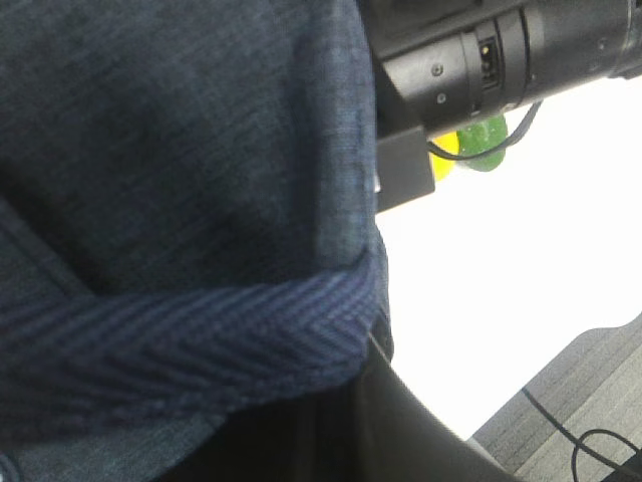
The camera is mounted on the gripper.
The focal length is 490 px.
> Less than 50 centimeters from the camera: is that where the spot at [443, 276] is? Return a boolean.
true
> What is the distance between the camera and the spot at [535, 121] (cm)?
37.4
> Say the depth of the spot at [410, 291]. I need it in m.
0.319
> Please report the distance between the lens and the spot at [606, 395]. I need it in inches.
58.0
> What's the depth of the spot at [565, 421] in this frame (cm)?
140.7
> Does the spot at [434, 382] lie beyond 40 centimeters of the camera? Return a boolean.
false
